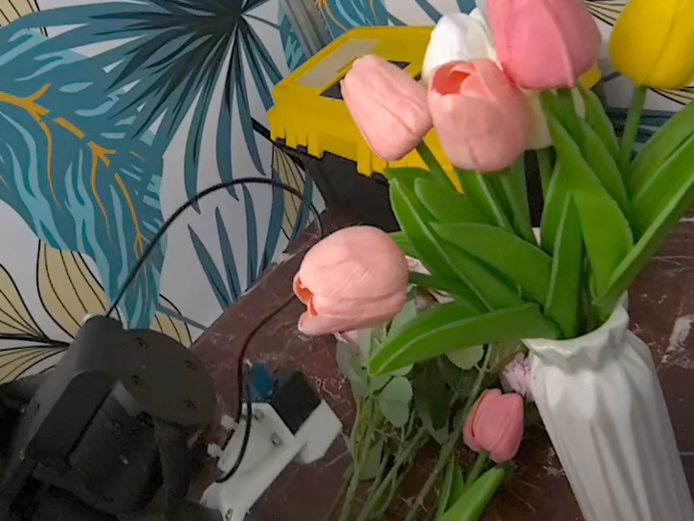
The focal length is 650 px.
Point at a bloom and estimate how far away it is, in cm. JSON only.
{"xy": [494, 422], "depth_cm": 43.7}
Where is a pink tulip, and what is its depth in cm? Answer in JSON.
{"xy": [386, 99], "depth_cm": 27.0}
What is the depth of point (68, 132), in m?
0.753
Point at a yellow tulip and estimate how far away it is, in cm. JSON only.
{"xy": [680, 11], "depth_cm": 22.8}
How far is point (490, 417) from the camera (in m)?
0.440
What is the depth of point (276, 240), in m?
0.940
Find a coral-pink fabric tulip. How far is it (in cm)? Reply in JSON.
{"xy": [546, 32], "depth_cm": 21.4}
